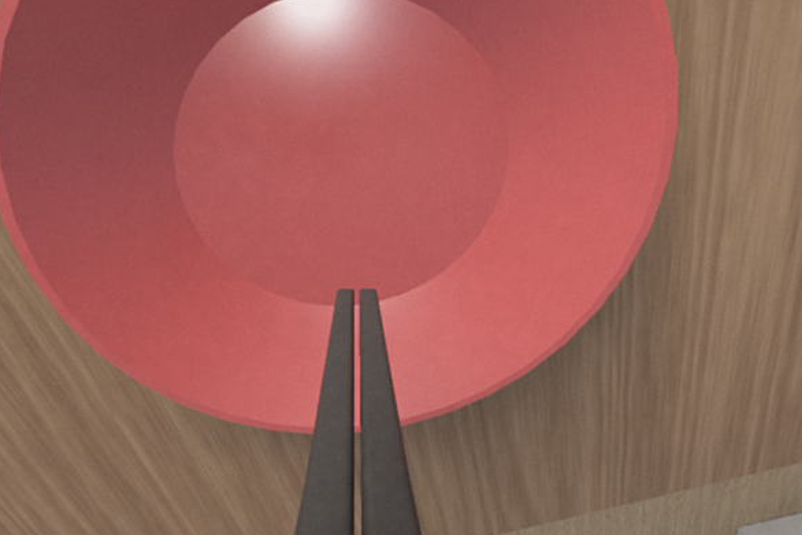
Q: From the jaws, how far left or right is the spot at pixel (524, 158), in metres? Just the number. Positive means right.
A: 0.051
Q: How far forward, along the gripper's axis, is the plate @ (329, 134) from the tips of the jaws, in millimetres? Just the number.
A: 50
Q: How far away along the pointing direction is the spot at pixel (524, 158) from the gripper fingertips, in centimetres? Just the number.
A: 5.3
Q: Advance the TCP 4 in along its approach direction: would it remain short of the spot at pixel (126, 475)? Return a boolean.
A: False
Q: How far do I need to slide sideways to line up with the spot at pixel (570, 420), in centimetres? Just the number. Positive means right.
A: 9.0
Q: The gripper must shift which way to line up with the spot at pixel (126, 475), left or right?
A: left
